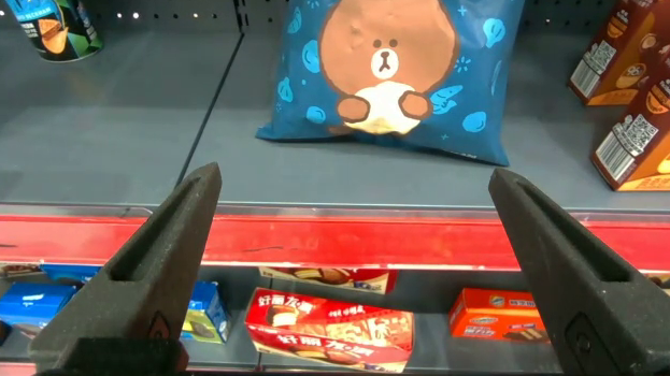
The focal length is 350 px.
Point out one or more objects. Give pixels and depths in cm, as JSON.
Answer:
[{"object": "blue bear-printed chip bag", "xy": [388, 69], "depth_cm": 23.6}]

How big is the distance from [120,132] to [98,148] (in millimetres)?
25

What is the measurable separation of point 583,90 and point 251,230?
1.191ft

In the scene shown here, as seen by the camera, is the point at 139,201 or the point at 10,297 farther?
the point at 10,297

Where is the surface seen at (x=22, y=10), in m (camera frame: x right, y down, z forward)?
(-0.316, -0.180, 0.353)

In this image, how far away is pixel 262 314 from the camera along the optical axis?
545mm

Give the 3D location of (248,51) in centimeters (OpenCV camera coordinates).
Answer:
(-10.4, -16.6, 42.5)

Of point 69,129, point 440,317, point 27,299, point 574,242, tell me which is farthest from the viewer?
point 440,317

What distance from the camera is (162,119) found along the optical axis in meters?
0.339

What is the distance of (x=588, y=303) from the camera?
7.5cm

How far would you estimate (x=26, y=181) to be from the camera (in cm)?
28.6

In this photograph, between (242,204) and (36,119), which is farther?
(36,119)

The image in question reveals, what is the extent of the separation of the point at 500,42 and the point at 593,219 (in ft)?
0.514

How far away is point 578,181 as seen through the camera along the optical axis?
0.970 feet

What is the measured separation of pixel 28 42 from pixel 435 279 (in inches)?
27.90

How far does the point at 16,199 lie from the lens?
273 millimetres

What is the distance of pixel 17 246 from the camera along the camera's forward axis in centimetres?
27.9

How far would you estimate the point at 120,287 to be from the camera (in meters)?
0.073
